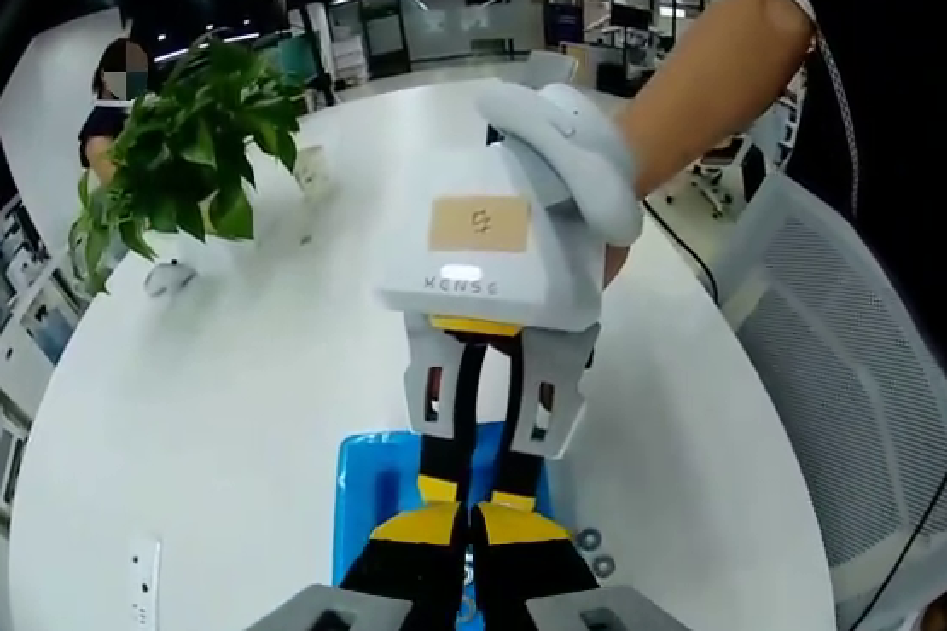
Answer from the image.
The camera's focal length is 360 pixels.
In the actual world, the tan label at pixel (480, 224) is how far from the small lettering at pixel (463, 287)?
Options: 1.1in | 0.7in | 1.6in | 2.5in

0.7in

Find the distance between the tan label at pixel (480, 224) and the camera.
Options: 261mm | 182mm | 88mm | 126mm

88mm

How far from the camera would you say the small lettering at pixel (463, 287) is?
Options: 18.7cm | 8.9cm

8.9cm

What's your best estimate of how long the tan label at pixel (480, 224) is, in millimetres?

25mm.

